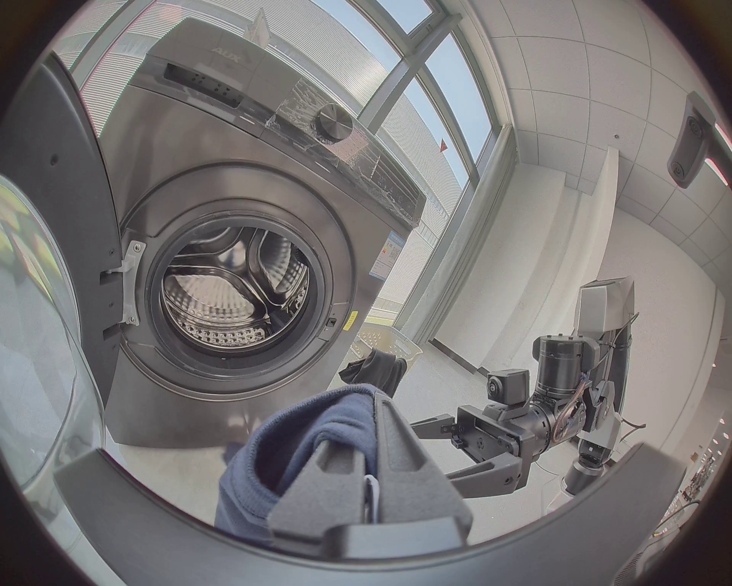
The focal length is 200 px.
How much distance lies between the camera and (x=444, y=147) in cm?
146.6

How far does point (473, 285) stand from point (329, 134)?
98.12 inches

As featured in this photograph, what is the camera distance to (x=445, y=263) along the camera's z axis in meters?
1.93

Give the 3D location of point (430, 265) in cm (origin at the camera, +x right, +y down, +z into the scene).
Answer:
(71.4, -30.6, 213.1)

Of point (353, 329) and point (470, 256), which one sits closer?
point (353, 329)

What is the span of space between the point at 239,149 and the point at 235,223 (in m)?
0.10

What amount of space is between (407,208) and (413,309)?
1842 millimetres

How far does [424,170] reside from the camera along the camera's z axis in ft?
4.83

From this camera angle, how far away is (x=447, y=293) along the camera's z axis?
207.7 centimetres

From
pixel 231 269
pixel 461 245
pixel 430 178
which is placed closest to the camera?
pixel 231 269

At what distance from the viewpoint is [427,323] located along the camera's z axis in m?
2.09

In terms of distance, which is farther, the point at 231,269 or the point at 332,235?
the point at 231,269

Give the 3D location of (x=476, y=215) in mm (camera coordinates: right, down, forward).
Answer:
(1140, -797, 1801)

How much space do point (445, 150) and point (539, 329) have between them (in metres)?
2.17

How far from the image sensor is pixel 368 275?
0.45 metres

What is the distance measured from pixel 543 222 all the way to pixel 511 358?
5.594 feet

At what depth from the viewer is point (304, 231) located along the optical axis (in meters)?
0.32

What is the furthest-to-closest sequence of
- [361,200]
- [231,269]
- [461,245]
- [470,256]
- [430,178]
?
[470,256] → [461,245] → [430,178] → [231,269] → [361,200]

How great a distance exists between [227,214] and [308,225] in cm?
13.1

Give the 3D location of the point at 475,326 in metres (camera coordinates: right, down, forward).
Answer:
(1.353, 0.419, 2.234)

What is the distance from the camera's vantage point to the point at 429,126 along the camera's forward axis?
124.7cm

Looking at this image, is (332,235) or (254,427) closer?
(332,235)

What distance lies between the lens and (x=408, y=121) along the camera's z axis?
1.12m
